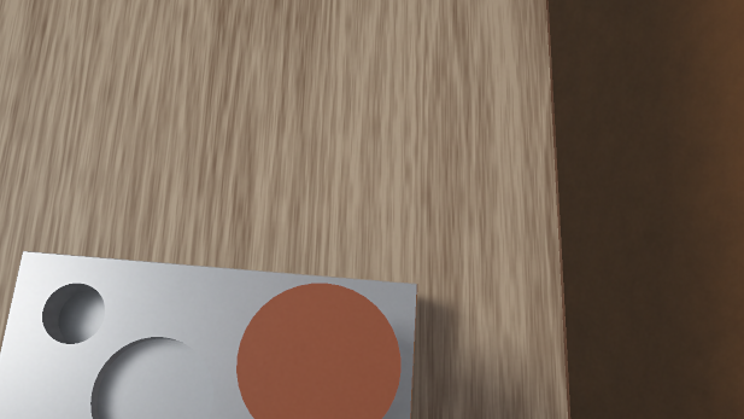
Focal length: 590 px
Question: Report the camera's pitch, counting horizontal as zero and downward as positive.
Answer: 71°

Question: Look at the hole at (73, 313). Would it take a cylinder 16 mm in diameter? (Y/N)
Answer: Y

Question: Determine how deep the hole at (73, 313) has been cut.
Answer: 14 mm

